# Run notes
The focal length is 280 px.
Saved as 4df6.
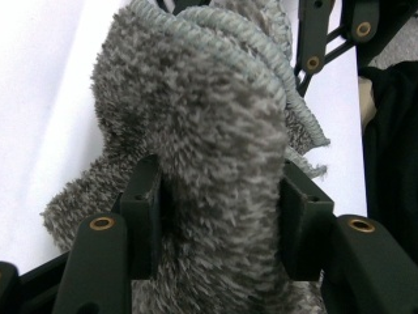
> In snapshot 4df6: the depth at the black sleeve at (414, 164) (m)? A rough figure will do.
0.27
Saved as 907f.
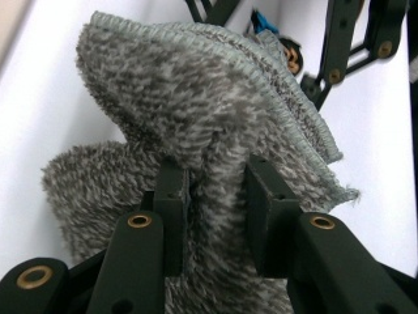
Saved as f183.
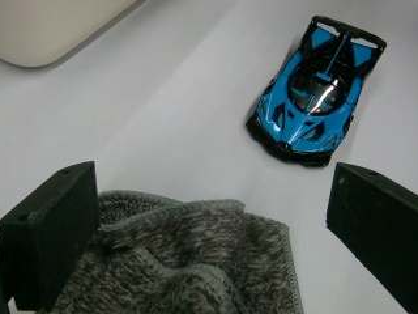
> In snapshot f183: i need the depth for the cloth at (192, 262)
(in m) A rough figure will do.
0.14
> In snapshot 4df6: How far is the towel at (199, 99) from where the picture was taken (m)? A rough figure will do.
0.08
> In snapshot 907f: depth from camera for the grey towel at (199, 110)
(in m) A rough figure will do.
0.09
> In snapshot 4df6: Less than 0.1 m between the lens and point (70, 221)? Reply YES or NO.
NO.
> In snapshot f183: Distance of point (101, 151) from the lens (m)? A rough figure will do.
0.20
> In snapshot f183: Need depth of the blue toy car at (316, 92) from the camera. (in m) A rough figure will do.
0.23
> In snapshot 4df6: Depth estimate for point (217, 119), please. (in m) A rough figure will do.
0.08
